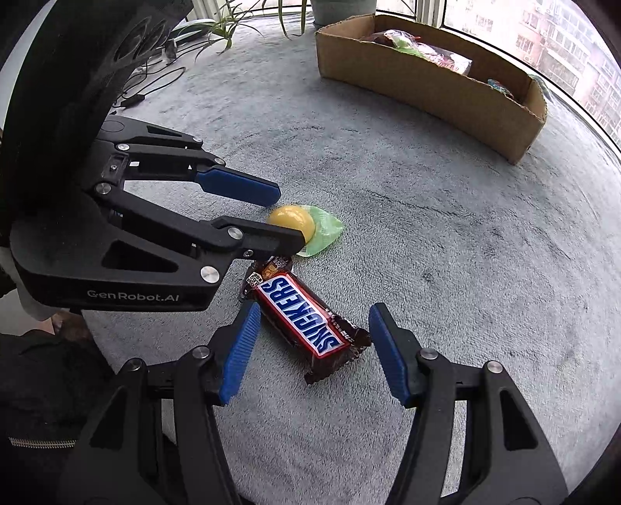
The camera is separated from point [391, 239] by 15.0 centimeters.
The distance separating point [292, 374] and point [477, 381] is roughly 9.8 centimeters.
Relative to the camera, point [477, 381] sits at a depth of 6.1 centimeters.
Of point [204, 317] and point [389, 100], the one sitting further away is point [389, 100].
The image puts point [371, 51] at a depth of 16.9 centimeters.
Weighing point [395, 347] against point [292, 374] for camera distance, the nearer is point [395, 347].
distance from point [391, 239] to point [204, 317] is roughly 13.4 centimeters
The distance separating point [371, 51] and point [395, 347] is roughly 24.5 centimeters.
